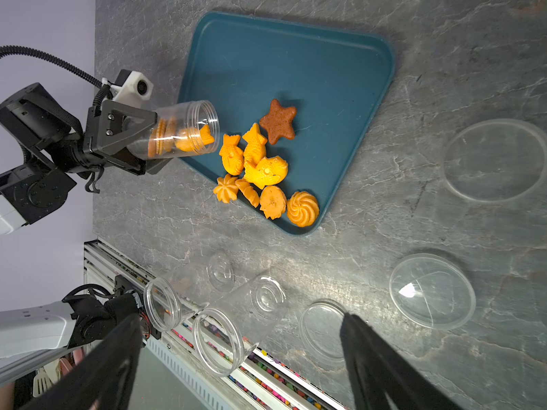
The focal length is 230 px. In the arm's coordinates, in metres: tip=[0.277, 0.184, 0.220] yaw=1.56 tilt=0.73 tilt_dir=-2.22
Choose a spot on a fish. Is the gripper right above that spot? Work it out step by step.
Fish: at (269, 173)
Going straight down, the gripper lands at: (348, 238)
Error right in the picture: about -0.091 m
Error up in the picture: about 0.071 m
Picture right, in the arm's axes = (cos(yaw), sin(yaw)) = (cos(1.56), sin(1.56)) = (0.011, 1.000)
Picture up, in the arm's axes = (-sin(yaw), cos(yaw)) = (-1.000, 0.011)
Move = error right * picture right + error up * picture up = -0.091 * (0.011, 1.000) + 0.071 * (-1.000, 0.011) = (-0.072, -0.090) m
Goal = tip + move = (0.277, 0.184) + (-0.072, -0.090) = (0.205, 0.094) m
Distance to move = sqrt((-0.072)^2 + (-0.090)^2) = 0.115 m
Lined up (within 0.02 m)? 0.115 >= 0.02, so no
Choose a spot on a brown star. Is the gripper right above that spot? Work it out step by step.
Brown star: at (276, 121)
Going straight down, the gripper lands at: (348, 238)
Error right in the picture: about -0.083 m
Error up in the picture: about 0.132 m
Picture right, in the arm's axes = (cos(yaw), sin(yaw)) = (cos(1.56), sin(1.56)) = (0.011, 1.000)
Picture up, in the arm's axes = (-sin(yaw), cos(yaw)) = (-1.000, 0.011)
Move = error right * picture right + error up * picture up = -0.083 * (0.011, 1.000) + 0.132 * (-1.000, 0.011) = (-0.133, -0.082) m
Goal = tip + move = (0.277, 0.184) + (-0.133, -0.082) = (0.144, 0.102) m
Distance to move = sqrt((-0.133)^2 + (-0.082)^2) = 0.156 m
Lined up (within 0.02 m)? 0.156 >= 0.02, so no
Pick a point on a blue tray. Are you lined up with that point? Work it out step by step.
Blue tray: at (255, 60)
Going straight down, the gripper lands at: (348, 238)
Error right in the picture: about -0.125 m
Error up in the picture: about 0.220 m
Picture right, in the arm's axes = (cos(yaw), sin(yaw)) = (cos(1.56), sin(1.56)) = (0.011, 1.000)
Picture up, in the arm's axes = (-sin(yaw), cos(yaw)) = (-1.000, 0.011)
Move = error right * picture right + error up * picture up = -0.125 * (0.011, 1.000) + 0.220 * (-1.000, 0.011) = (-0.221, -0.123) m
Goal = tip + move = (0.277, 0.184) + (-0.221, -0.123) = (0.056, 0.061) m
Distance to move = sqrt((-0.221)^2 + (-0.123)^2) = 0.253 m
Lined up (within 0.02 m)? 0.253 >= 0.02, so no
